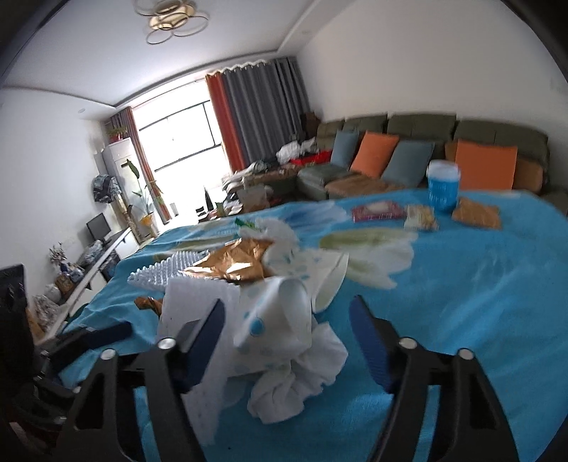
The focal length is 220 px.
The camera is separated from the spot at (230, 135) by 115.0 in.
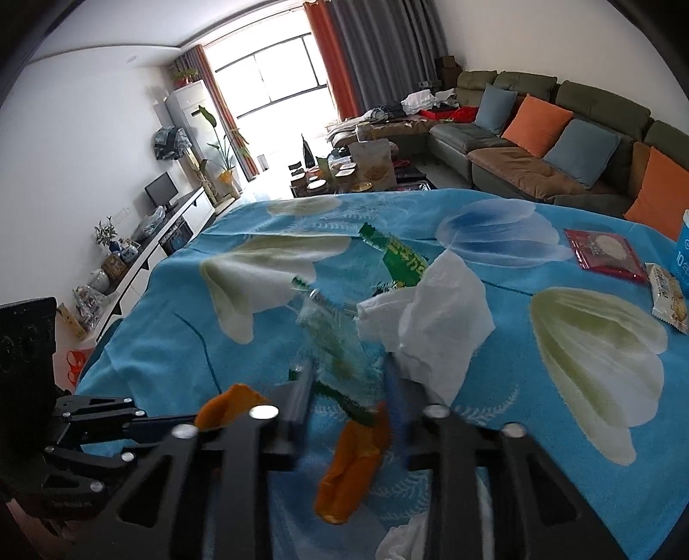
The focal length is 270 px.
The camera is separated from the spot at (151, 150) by 70.0 in.
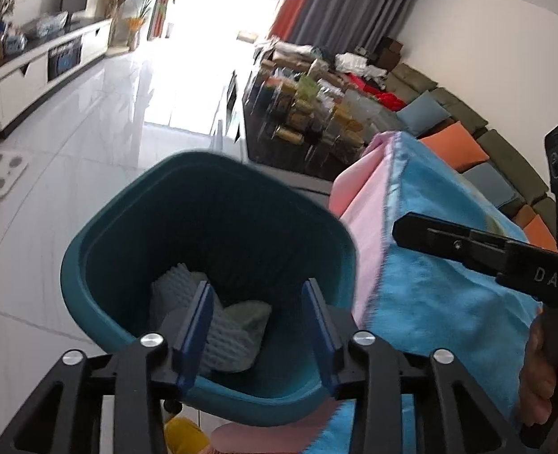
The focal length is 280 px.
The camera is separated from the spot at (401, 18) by 93.2 in.
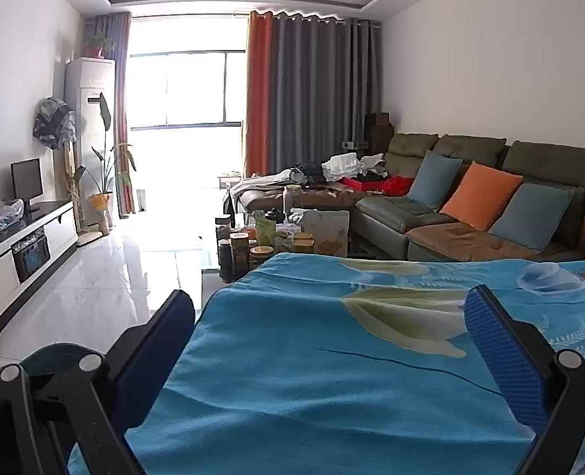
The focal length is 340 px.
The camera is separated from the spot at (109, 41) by 97.1 in.
